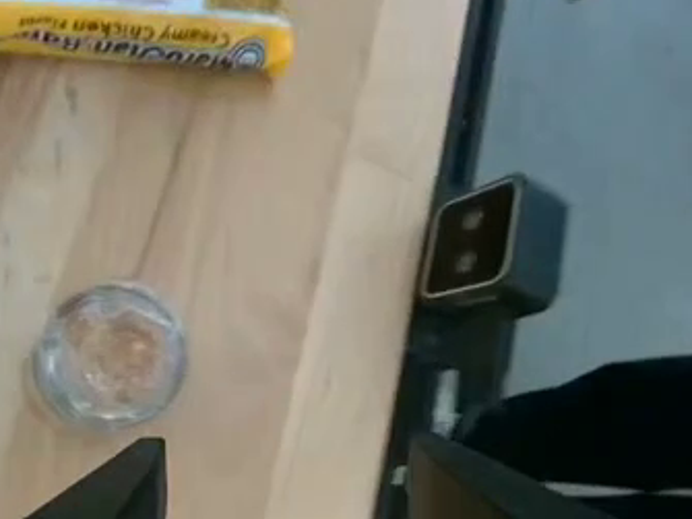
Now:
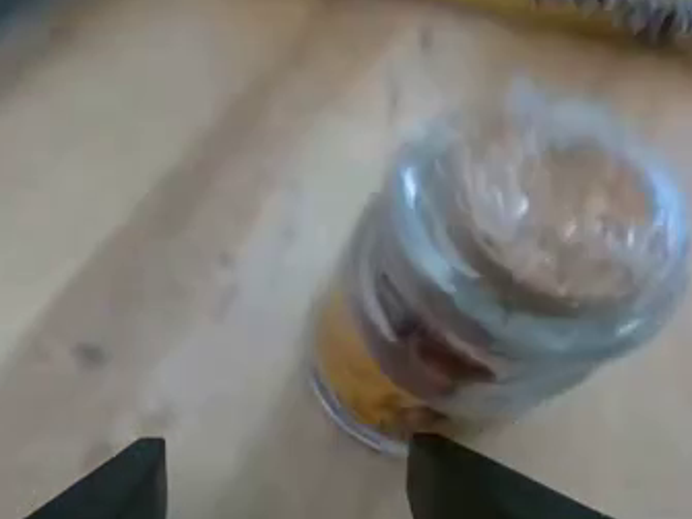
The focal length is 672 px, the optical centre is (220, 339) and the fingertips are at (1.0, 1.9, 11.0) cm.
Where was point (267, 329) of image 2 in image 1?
[9, 345]
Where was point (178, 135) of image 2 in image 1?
out of view
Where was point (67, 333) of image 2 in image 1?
out of view
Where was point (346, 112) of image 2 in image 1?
[26, 171]
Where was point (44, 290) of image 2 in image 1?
out of view
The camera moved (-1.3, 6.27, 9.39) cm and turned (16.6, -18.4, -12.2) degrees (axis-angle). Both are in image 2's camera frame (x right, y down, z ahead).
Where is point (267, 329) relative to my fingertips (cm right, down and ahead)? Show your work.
Same point in image 1: (9, 345)
Lens distortion: small
With the camera's turn undone = (9, 345) rotated by (-16.6, 18.4, 12.2) degrees = (210, 519)
Parallax in y = 519 − 329 = 190 px
Pixels from centre = 519 − 339 = 180 px
Depth = (focal length × move down − pixels from centre × move ahead) / parallax = (672 × 6.27 − 180 × 9.39) / 190 = (4213.44 − 1690.2) / 190 = 2523.24 / 190 = 13.3 cm
Right of the camera = (x − centre x) × depth / focal length = (267 − 220) × 13.3 / 672 = 0.9 cm
Down from the camera = (y − centre y) × depth / focal length = (329 − 339) × 13.3 / 672 = -0.2 cm
From the fingertips = (right, down, depth) − fingertips = (0.9, -0.2, 13.3) − (1.0, 1.9, 11.0) = (-0.1, -2.1, 2.3) cm
Between the fingers? no
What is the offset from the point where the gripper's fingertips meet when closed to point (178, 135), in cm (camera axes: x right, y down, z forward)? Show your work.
Same point in image 1: out of view, so can't triangulate
Estimated depth ≈ 15.6 cm
Right of the camera = (x − centre x) × depth / focal length = (178 − 220) × 15.6 / 672 = -1.0 cm
Down from the camera = (y − centre y) × depth / focal length = (135 − 339) × 15.6 / 672 = -4.7 cm
From the fingertips = (right, down, depth) − fingertips = (-1.0, -4.7, 15.6) − (1.0, 1.9, 11.0) = (-2.0, -6.6, 4.6) cm
Between the fingers? no
